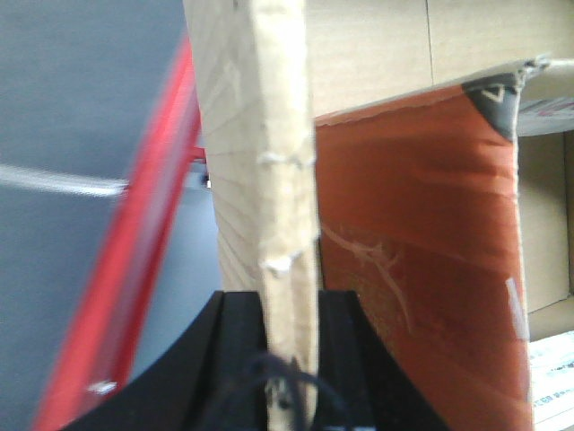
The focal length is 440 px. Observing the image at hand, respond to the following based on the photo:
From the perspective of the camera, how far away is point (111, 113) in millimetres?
674

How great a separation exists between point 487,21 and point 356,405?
1.030 feet

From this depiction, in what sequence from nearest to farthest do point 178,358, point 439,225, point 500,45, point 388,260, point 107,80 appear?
point 178,358, point 439,225, point 388,260, point 500,45, point 107,80

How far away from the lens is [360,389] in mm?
71

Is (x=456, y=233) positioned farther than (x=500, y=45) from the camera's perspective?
No

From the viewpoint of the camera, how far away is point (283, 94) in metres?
0.078

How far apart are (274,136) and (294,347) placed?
42 millimetres

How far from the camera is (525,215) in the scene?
31.2 cm

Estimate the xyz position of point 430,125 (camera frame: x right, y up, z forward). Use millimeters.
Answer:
(43, 20, 125)

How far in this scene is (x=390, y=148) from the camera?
15.2 cm

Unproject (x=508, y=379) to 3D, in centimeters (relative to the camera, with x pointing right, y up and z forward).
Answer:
(6.1, -4.9, 11.8)

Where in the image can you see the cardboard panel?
(274,135)

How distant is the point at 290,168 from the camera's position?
8.2 centimetres

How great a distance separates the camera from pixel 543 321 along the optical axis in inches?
12.11

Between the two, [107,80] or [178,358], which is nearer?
[178,358]

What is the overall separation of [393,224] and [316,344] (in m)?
0.085

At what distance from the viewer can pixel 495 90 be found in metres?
0.103

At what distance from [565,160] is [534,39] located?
0.293 feet
